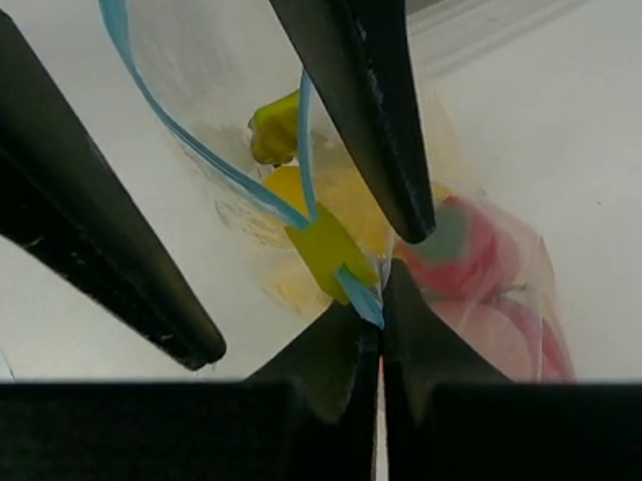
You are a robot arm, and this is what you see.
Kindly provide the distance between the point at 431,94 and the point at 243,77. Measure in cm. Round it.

I get 13 cm.

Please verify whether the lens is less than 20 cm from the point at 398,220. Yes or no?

Yes

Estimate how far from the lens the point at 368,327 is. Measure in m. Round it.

About 0.10 m from the camera.

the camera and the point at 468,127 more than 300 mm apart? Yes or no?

Yes

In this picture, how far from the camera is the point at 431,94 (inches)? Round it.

Depth: 17 in.

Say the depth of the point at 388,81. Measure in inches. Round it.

It's 3 in away.

